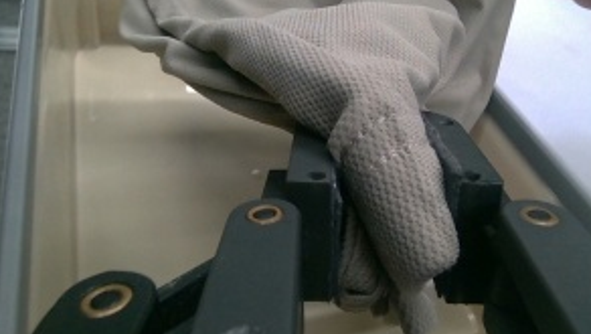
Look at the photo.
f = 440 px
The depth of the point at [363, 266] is 9cm.
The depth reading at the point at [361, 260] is 9cm.
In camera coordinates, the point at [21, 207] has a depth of 12cm.
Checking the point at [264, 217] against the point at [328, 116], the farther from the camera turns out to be the point at [328, 116].
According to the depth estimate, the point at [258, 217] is 8cm from the camera.
